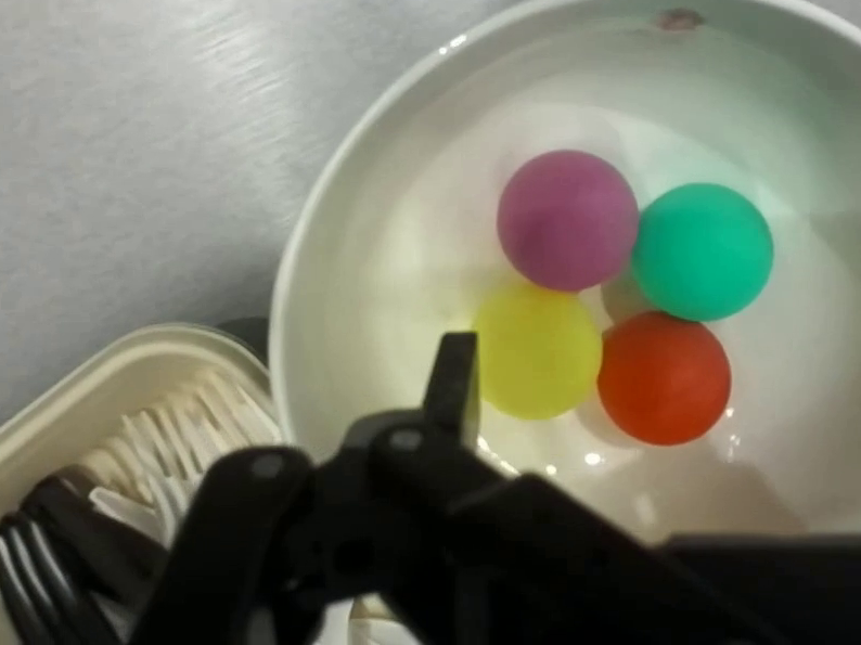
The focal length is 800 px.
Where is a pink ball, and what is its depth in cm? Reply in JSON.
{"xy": [568, 207], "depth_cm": 21.1}
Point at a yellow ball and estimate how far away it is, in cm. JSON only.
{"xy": [535, 326], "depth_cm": 22.3}
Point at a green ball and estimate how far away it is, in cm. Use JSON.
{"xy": [703, 250], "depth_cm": 21.3}
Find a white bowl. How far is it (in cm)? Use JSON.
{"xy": [684, 74], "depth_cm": 21.3}
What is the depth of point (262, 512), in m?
0.10
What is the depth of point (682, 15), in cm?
18.1
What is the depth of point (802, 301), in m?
0.24
